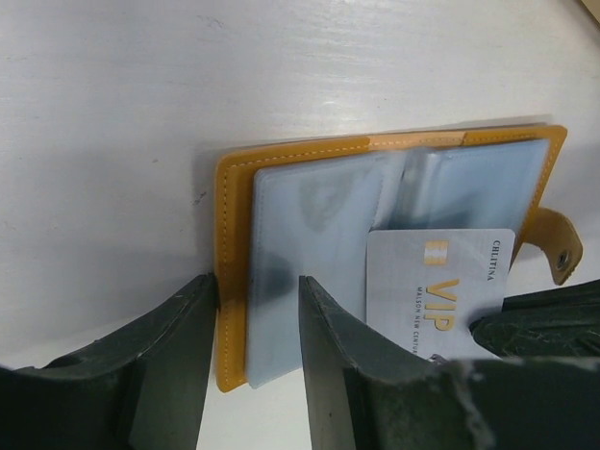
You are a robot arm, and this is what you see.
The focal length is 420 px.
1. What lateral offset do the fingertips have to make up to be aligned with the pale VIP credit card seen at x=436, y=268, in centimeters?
right by 7.1 cm
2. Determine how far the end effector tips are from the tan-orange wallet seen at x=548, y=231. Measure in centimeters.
15.5 cm
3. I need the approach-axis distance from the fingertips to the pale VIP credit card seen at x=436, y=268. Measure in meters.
0.014 m
